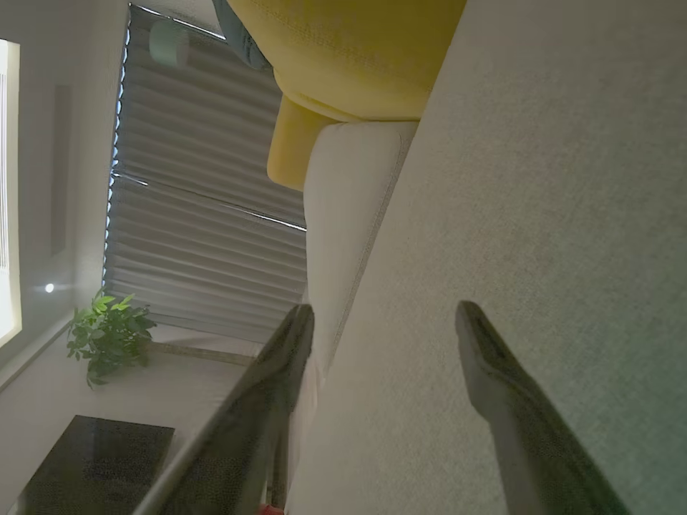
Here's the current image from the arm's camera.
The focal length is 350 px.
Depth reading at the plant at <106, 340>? Measured from the camera, the plant at <106, 340> is 3.20 metres away.
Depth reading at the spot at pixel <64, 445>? Measured from the camera, the spot at pixel <64, 445> is 2.49 metres away.
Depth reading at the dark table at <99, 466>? Measured from the camera, the dark table at <99, 466> is 2.41 metres away.
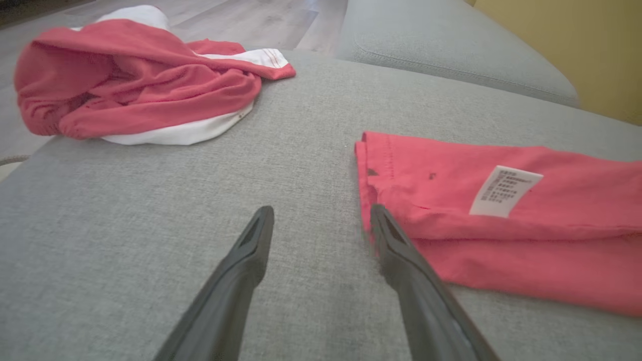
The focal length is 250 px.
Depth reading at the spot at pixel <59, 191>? Measured from the camera, the spot at pixel <59, 191> is 0.15 metres away.
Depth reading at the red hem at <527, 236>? Measured from the camera, the red hem at <527, 236> is 0.14 metres away.
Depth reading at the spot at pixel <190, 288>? Measured from the camera, the spot at pixel <190, 288> is 0.12 metres away.
